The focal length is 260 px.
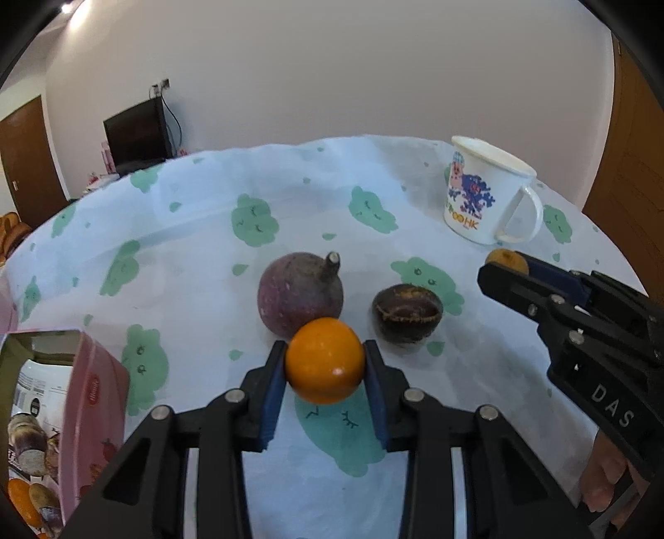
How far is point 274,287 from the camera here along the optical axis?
128mm

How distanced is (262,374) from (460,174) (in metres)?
0.241

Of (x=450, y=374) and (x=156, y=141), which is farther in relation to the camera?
(x=156, y=141)

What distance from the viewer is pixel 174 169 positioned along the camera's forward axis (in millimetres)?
218

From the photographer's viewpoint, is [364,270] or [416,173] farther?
[416,173]

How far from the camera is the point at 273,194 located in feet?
0.803

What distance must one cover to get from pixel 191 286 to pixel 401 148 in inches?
11.27

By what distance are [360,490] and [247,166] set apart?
0.930 feet

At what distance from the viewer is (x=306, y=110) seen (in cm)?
99.1

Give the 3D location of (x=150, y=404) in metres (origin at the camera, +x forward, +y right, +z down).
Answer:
(0.112, -0.105, 0.072)

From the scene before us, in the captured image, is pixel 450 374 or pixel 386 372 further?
pixel 450 374

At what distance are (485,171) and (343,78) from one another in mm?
1041

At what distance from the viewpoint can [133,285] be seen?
0.177 m

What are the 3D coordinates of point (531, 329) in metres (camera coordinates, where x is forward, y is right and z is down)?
(0.155, 0.168, 0.038)

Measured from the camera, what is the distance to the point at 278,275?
13.0cm

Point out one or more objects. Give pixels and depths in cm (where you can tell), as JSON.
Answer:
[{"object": "pale tablecloth", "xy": [199, 290], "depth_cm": 17.6}, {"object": "pink box", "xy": [84, 419]}, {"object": "small orange fruit", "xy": [325, 366], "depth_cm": 9.5}, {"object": "purple round fruit", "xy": [300, 293], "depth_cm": 12.5}, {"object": "dark brown fruit", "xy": [407, 313], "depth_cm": 13.8}]

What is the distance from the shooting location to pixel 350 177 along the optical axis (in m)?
0.261

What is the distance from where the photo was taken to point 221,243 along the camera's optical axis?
21.3cm
